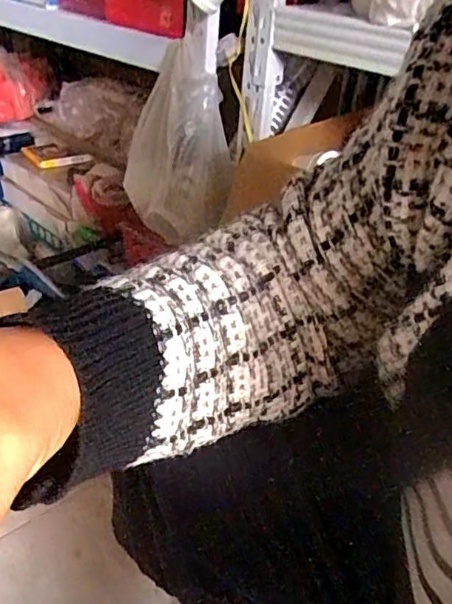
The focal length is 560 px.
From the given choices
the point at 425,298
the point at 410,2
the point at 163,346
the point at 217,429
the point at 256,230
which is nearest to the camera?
the point at 425,298

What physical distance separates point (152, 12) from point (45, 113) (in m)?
0.714

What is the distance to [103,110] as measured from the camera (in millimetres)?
1504

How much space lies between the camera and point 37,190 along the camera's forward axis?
4.415 feet

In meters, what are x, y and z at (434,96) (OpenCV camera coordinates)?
(0.078, -0.076, 0.228)

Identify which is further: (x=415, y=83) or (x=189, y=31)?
(x=189, y=31)

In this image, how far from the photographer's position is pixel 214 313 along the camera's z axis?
0.911 feet

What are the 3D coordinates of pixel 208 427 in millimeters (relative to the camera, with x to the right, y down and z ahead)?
(-9, 66, 287)

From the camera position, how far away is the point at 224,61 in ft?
2.907

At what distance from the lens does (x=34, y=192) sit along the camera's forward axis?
1.357 metres

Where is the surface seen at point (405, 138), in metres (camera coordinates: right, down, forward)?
(0.070, -0.063, 0.235)

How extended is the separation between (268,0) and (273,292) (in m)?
0.646

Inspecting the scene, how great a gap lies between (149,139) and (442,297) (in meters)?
0.782

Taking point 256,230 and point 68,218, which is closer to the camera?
point 256,230

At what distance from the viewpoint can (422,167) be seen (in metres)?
0.238

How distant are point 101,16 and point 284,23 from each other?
1.383 ft

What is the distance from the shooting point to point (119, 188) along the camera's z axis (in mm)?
1216

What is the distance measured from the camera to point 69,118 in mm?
1483

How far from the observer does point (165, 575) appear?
50.3 centimetres

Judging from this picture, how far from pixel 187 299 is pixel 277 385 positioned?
2.98 inches

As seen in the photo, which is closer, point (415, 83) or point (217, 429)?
point (415, 83)

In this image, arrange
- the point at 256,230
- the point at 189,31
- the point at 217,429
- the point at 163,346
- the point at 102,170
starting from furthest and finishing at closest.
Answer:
the point at 102,170 > the point at 189,31 > the point at 256,230 > the point at 217,429 > the point at 163,346

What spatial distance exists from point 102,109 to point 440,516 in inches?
57.60
